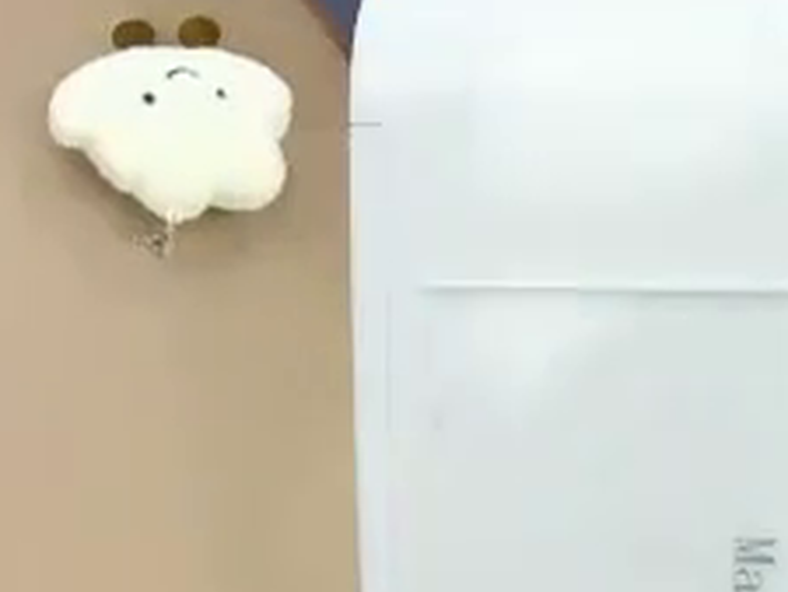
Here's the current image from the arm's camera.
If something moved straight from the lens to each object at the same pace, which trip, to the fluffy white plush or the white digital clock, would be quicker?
the white digital clock
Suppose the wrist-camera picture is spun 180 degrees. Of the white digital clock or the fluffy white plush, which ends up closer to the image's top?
the white digital clock
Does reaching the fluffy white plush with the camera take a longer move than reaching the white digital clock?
yes
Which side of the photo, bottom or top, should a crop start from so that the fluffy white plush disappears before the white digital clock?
top
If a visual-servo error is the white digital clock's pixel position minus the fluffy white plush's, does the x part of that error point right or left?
right
